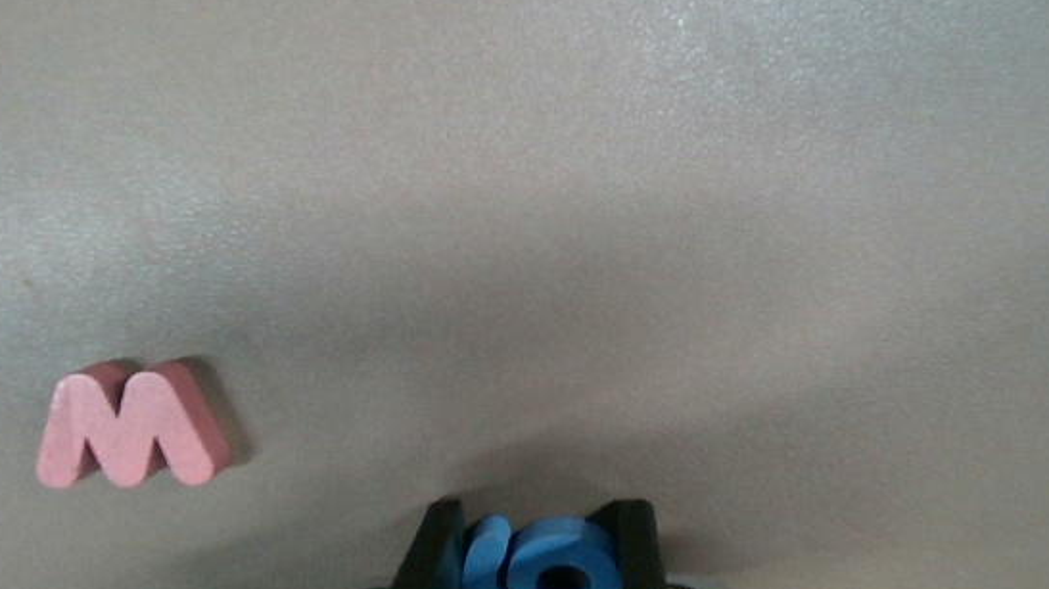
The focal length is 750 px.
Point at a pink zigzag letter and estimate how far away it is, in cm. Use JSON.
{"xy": [110, 417], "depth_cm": 14.6}
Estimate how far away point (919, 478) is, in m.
0.155
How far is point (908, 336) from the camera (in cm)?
15.0
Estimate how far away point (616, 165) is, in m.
0.145
